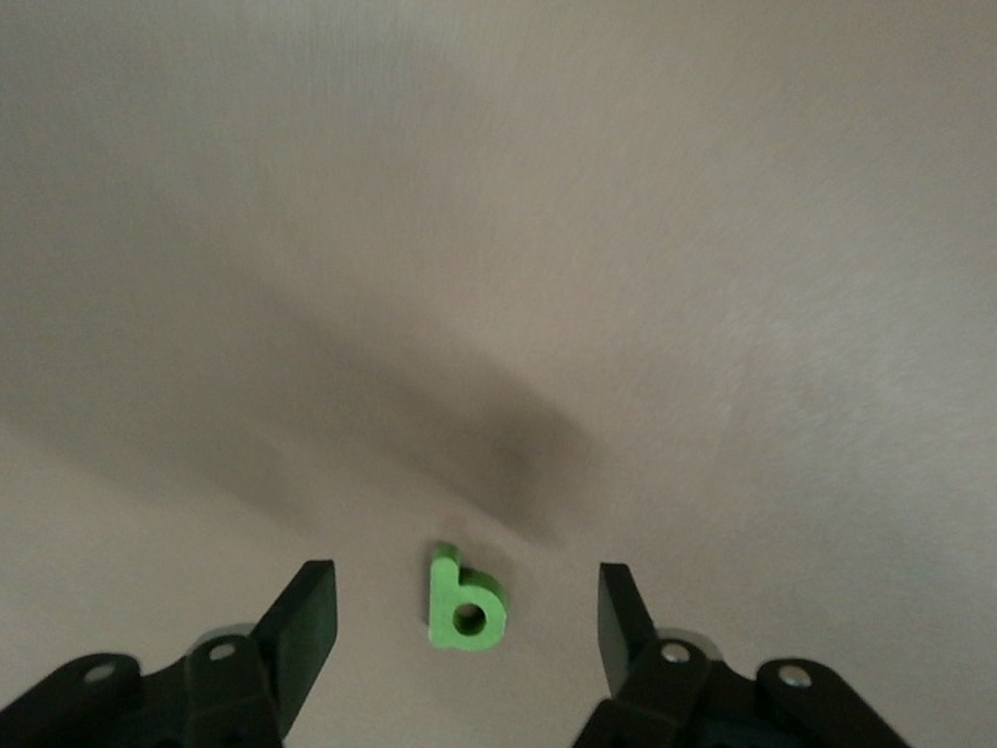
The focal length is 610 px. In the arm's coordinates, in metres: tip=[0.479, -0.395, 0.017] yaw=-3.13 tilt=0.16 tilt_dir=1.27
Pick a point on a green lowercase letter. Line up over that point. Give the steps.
Green lowercase letter: pixel (465, 602)
Spot straight below the gripper: (472, 571)
Gap right in the image ≈ -0.002 m
Gap up in the image ≈ -0.009 m
Image right, in the arm's axes = (cos(yaw), sin(yaw)) = (cos(-3.13), sin(-3.13)) = (-1.000, -0.012)
Image up, in the arm's axes = (-sin(yaw), cos(yaw)) = (0.012, -1.000)
Move = gap right · image right + gap up · image up = -0.002 · (-1.000, -0.012) + (-0.009) · (0.012, -1.000) = (0.002, 0.009) m
Target = tip + move = (0.479, -0.395) + (0.002, 0.009) = (0.481, -0.386) m
Length of the move = √(0.002² + 0.009²) = 0.009 m
Already lined up (within 0.02 m)? 0.009 < 0.02, so yes
